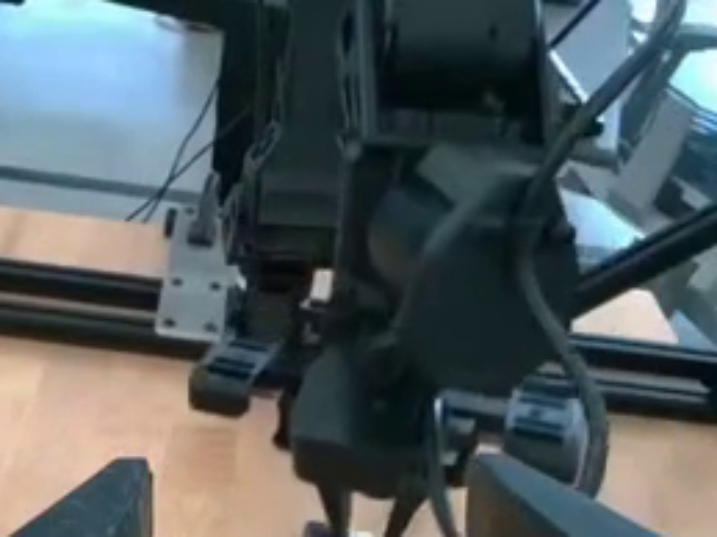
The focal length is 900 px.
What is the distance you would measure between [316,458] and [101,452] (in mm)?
255

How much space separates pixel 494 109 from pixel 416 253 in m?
0.09

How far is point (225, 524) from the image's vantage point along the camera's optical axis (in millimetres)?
531

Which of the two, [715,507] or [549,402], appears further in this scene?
[715,507]

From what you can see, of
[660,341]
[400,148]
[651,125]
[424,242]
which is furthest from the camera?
[651,125]

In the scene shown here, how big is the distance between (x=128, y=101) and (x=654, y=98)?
170.8 centimetres

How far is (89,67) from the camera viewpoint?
313.7 cm

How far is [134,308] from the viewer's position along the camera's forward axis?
2.221ft

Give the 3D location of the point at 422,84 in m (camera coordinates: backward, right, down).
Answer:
(-0.350, 0.022, -0.069)

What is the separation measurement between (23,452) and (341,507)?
0.726 ft

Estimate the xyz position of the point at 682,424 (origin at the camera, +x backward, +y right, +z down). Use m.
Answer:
(-0.705, 0.238, 0.118)

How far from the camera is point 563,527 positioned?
85 millimetres

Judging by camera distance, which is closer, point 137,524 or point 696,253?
point 137,524

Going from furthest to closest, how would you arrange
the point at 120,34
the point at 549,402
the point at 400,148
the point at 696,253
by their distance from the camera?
the point at 120,34 > the point at 696,253 > the point at 549,402 > the point at 400,148

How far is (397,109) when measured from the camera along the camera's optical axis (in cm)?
34.9

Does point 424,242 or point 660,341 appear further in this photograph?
point 660,341

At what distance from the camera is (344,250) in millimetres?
381

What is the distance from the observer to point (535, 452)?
1.267 ft

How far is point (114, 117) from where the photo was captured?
2.84 meters

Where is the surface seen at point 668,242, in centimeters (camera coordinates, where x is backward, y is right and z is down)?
(-62.3, 19.8, -1.6)

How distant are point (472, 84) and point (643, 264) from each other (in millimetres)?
317

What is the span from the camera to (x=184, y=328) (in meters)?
0.65

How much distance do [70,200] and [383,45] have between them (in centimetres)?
219.8
